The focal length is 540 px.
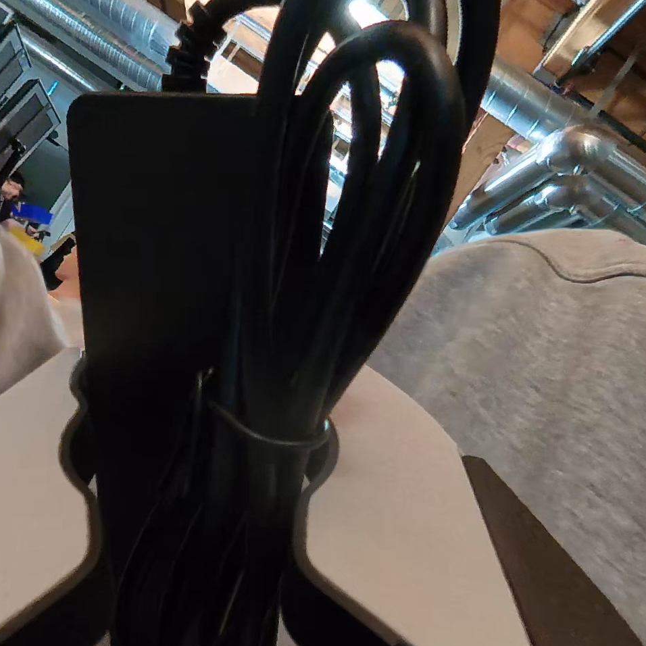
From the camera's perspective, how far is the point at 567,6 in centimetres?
342.8

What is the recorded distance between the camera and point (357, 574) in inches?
2.78

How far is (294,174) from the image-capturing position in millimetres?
84

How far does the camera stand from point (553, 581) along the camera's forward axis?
0.07 metres

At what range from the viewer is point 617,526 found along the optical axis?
249 millimetres

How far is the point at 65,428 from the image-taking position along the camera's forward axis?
0.289 ft

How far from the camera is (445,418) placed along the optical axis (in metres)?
0.31

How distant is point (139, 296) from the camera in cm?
10.0

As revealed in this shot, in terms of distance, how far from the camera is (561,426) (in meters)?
0.28
